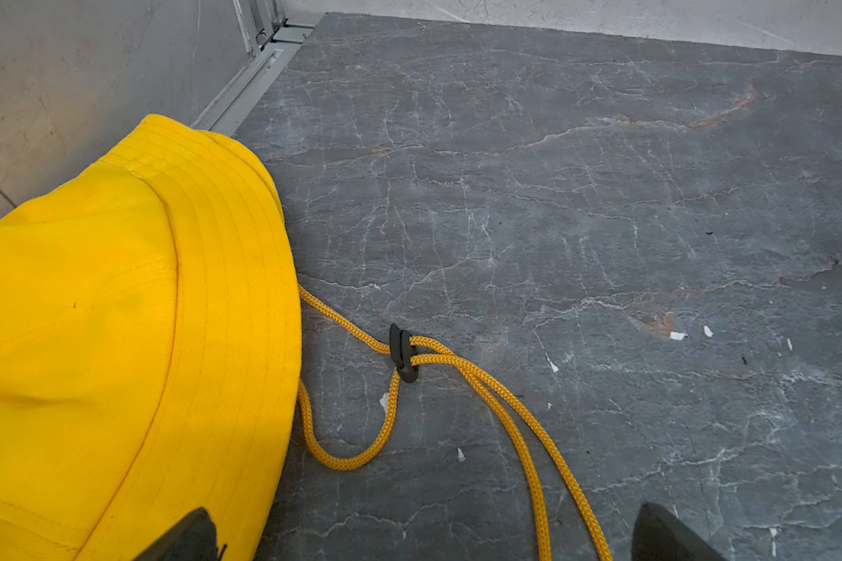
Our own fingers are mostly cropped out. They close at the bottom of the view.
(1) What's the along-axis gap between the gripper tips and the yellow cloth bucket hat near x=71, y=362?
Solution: ~69 mm
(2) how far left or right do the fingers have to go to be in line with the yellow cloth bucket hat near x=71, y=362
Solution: left by 134 mm
